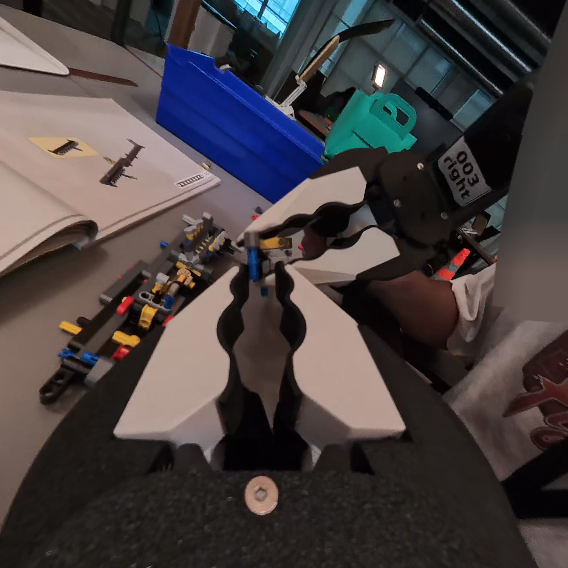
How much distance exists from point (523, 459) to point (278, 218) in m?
0.292

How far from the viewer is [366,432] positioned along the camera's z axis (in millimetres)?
64

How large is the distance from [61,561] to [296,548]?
0.117ft

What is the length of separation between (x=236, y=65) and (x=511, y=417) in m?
0.893

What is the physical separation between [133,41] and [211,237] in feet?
16.182

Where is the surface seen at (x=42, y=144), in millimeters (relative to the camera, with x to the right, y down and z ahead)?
(-226, -130, 255)

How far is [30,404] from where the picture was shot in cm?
12.7

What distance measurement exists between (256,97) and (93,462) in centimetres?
68.8

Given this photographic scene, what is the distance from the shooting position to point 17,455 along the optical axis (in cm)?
11.2

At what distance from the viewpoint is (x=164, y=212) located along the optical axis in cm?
30.1

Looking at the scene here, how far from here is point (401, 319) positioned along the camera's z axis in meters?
0.411

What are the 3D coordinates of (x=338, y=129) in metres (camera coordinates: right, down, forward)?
(0.233, -0.674, 1.293)

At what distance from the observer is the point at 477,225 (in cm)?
409.7

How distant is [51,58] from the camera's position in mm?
389

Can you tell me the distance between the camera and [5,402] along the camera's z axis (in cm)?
12.2

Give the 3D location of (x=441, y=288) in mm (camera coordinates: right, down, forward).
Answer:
(211, 7, 396)

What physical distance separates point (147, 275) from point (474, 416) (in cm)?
35.3

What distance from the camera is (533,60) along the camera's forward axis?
13.954ft
